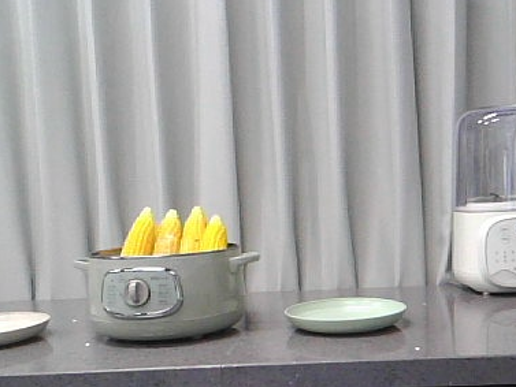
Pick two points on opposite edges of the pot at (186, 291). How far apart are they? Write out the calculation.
Actual size ≈ 23.4 cm
Edges: (88, 296), (244, 289)
Size in the image = √((244 - 88)² + (296 - 289)²) = 156 px
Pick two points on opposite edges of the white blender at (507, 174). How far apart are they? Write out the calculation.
Actual size ≈ 35.5 cm
Edges: (507, 105), (507, 291)
Size in the image = 291 - 105 = 186 px
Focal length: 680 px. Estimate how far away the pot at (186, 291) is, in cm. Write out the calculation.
Depth = focal length × actual size / size in the image = 680 × 23.4 / 156 = 102.0 cm
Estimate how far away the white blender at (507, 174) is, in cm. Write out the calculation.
Depth = focal length × actual size / size in the image = 680 × 35.5 / 186 = 129.8 cm
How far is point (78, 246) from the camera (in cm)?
152.2
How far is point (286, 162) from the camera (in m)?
1.464
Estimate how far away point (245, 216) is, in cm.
150.4
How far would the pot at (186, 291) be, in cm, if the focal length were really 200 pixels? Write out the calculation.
Depth = focal length × actual size / size in the image = 200 × 23.4 / 156 = 30.0 cm
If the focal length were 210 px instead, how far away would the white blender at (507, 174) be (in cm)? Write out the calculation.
Depth = focal length × actual size / size in the image = 210 × 35.5 / 186 = 40.1 cm
